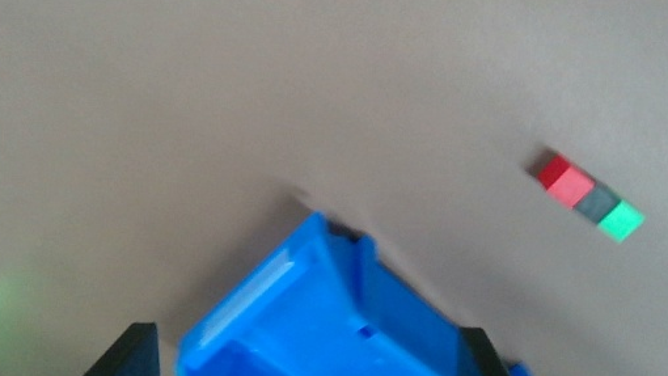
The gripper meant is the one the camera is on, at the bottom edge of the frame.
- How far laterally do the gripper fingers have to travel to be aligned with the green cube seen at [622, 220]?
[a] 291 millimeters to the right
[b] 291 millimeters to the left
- [a] 291 millimeters to the right
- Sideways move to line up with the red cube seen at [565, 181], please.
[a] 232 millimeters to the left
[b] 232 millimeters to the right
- [b] 232 millimeters to the right
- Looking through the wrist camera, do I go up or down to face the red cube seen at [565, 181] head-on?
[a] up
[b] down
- [a] up
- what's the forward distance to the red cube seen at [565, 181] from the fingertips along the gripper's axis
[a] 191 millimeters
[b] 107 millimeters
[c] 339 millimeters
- [c] 339 millimeters
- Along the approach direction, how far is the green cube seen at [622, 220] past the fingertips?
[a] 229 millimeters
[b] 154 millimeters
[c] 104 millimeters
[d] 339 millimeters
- [d] 339 millimeters
